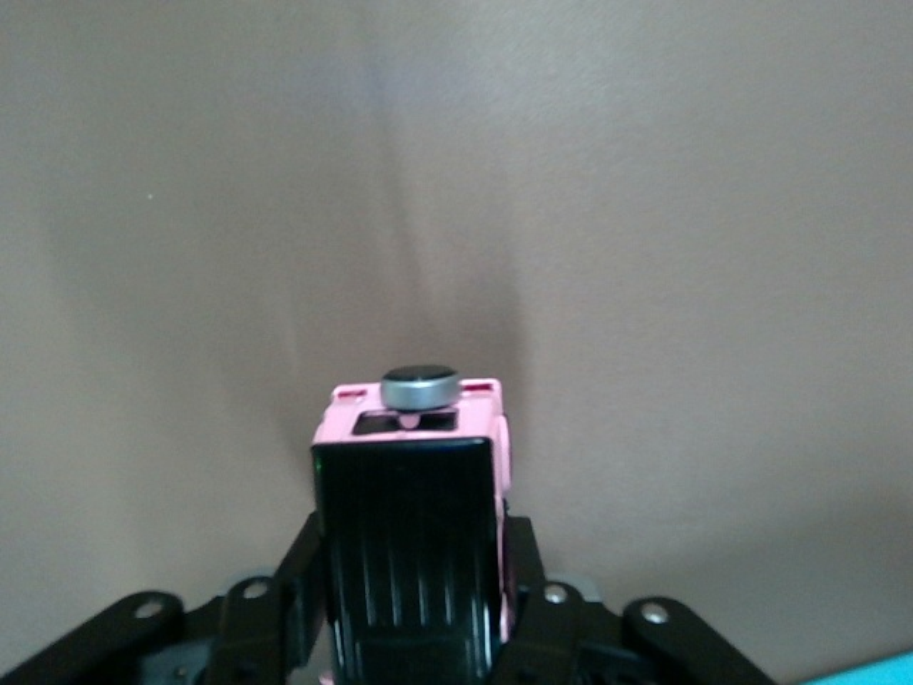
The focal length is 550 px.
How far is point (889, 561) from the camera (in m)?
0.19
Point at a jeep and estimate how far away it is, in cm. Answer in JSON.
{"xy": [411, 535], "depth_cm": 12.7}
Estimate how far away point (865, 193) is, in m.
0.17
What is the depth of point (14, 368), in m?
0.18
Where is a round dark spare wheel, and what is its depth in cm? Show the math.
Location: (421, 383)
Edges: (381, 388), (460, 388)
Apparent size = 460 - 381 = 79 px
True size ≈ 2.0 cm
Depth = focal length · true size / apparent size = 550 · 2.0 / 79 = 13.9 cm
